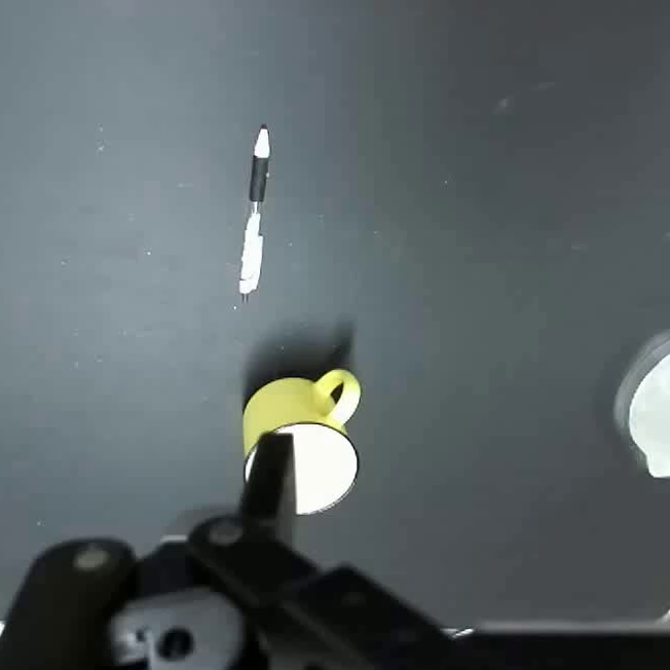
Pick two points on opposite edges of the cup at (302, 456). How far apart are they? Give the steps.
True size ≈ 11.7 cm
Edges: (302, 378), (302, 514)
Apparent size = 514 - 378 = 136 px
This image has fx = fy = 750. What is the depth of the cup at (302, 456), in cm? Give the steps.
Distance from the camera = focal length * true size / apparent size = 750 * 11.7 / 136 = 64.5 cm
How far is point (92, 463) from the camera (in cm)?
67.9
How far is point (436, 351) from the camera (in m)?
0.693
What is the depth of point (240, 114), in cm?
55.6
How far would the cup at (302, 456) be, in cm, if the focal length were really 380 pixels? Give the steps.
Distance from the camera = focal length * true size / apparent size = 380 * 11.7 / 136 = 32.7 cm
